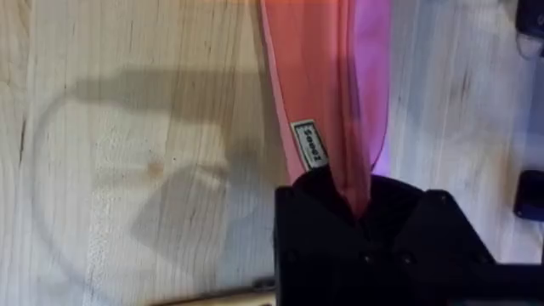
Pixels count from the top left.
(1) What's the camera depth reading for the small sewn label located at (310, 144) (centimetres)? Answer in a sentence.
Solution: It's roughly 18.0 cm from the lens.
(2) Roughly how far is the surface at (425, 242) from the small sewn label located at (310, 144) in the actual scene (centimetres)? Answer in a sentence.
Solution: My estimate is 8.7 cm.
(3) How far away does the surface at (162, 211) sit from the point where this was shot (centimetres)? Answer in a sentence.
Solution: The camera is 22.6 cm from the surface at (162, 211).
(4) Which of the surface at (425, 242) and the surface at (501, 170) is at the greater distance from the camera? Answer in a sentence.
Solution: I'd go with the surface at (501, 170).
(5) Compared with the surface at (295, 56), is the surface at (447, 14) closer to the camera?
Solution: No
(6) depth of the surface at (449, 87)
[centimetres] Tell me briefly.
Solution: 27.0 cm.
